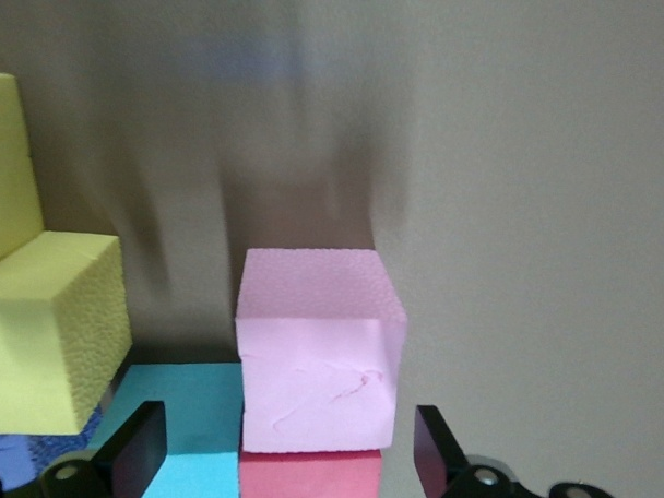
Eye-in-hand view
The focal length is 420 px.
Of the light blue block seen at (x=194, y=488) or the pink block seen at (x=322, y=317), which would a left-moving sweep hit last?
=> the light blue block
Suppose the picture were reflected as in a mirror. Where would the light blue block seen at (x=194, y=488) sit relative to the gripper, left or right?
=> right
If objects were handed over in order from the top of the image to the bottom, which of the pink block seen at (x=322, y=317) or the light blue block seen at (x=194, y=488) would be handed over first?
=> the pink block
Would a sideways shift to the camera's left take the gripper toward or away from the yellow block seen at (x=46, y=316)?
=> toward
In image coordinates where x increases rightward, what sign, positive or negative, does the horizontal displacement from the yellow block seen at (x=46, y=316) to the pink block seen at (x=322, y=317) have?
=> positive
